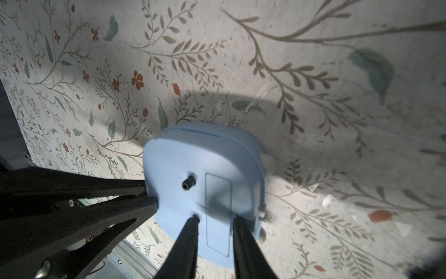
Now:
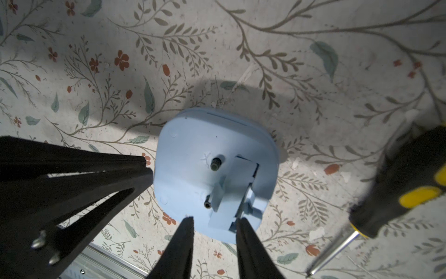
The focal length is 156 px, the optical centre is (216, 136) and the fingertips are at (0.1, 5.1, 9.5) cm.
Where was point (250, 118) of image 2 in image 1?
[267, 143]
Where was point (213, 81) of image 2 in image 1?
[224, 100]
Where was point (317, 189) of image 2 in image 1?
[357, 236]
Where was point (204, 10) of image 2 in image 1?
[211, 22]
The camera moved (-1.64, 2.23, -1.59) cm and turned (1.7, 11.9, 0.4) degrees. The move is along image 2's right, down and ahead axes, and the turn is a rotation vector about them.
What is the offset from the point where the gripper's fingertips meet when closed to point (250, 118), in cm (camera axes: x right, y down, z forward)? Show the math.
Match in image 1: (267, 143)
Lens distortion: small
Corrected for the turn = (267, 143) rotated by (-1.7, -11.9, -0.4) degrees = (233, 147)
Shift in y = 147 − 118 = 29 px
Pixels from centre = 147 − 136 = 11 px
Depth = (focal length × move down − pixels from centre × move ahead) / shift = (156 × 2.23 − 11 × (-1.59)) / 29 = (347.88 − (-17.49)) / 29 = 365.37 / 29 = 12.6 cm
Right of the camera = (x − centre x) × depth / focal length = (250 − 216) × 12.6 / 156 = 2.7 cm
Down from the camera = (y − centre y) × depth / focal length = (118 − 136) × 12.6 / 156 = -1.5 cm
Offset = (right, down, depth) − fingertips = (2.7, -1.5, 12.6) − (0.1, 5.1, 9.5) = (2.6, -6.6, 3.1) cm
Between the fingers? no
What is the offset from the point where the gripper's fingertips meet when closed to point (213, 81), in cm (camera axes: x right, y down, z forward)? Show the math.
Match in image 1: (224, 100)
Lens distortion: small
Corrected for the turn = (224, 100) rotated by (-1.7, -11.9, -0.4) degrees = (191, 105)
Shift in y = 105 − 81 = 24 px
Pixels from centre = 105 − 136 = -31 px
Depth = (focal length × move down − pixels from centre × move ahead) / shift = (156 × 2.23 − (-31) × (-1.59)) / 24 = (347.88 − 49.29) / 24 = 298.59 / 24 = 12.4 cm
Right of the camera ≈ -0.2 cm
Down from the camera ≈ -4.1 cm
Offset = (right, down, depth) − fingertips = (-0.2, -4.1, 12.4) − (0.1, 5.1, 9.5) = (-0.3, -9.2, 2.9) cm
Between the fingers? no
